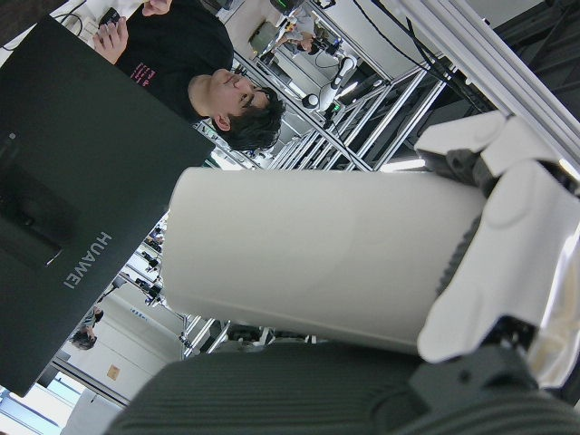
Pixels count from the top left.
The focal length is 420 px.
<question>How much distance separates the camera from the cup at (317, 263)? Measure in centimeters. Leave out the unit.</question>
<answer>11.6</answer>
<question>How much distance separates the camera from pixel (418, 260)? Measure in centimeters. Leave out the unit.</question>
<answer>11.1</answer>
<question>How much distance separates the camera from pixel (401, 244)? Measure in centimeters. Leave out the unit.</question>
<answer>11.3</answer>
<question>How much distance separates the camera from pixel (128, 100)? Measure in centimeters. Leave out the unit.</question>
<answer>63.1</answer>
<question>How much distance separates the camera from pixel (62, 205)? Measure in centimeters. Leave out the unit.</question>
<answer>63.8</answer>
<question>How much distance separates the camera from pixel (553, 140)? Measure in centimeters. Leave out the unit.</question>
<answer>60.3</answer>
